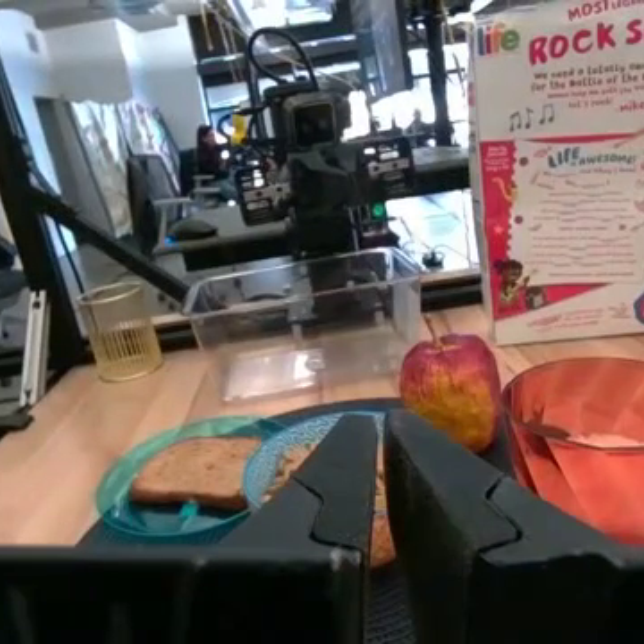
Input: For the fingertips, which is closer: the cup @ (616, 419) or the red apple @ (449, 376)?
Output: the cup
